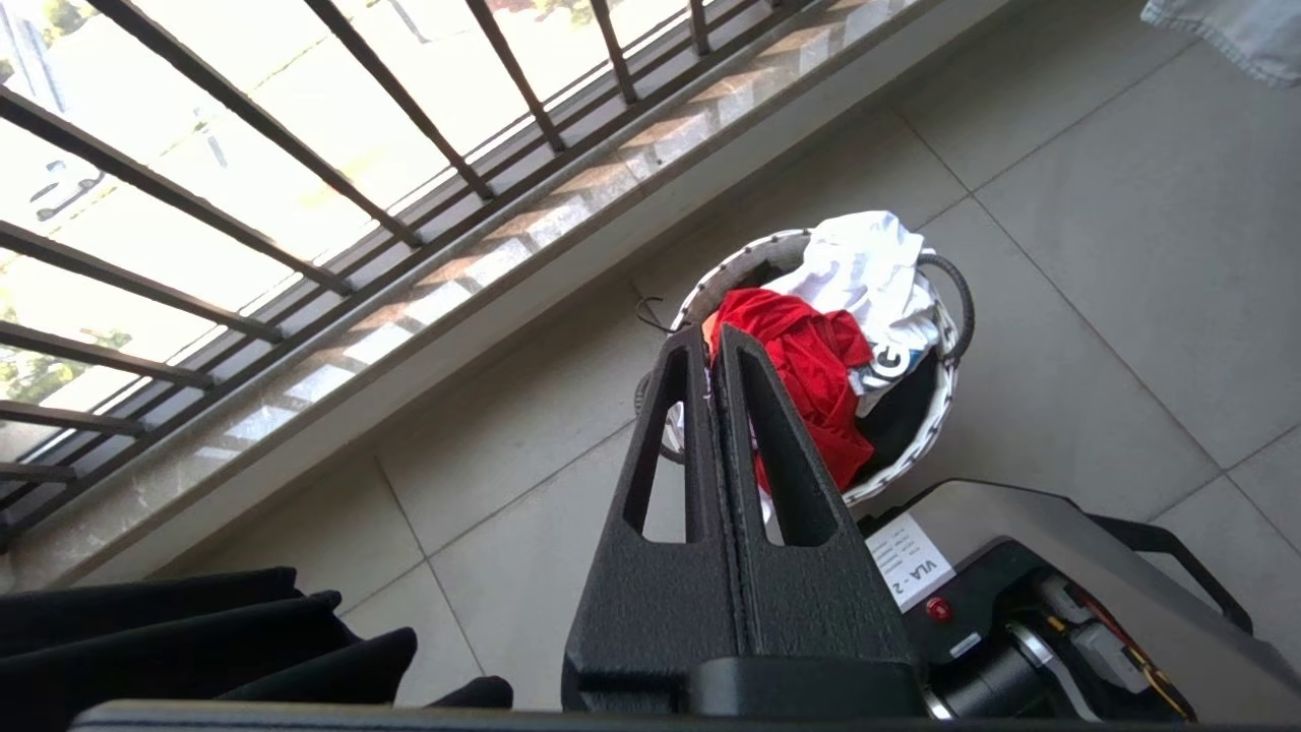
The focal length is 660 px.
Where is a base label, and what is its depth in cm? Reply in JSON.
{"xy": [904, 570], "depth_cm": 87.0}
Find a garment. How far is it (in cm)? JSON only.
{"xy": [803, 375], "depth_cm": 78.6}
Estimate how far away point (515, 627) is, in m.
1.219
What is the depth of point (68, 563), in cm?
106.3
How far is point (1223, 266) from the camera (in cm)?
112.1
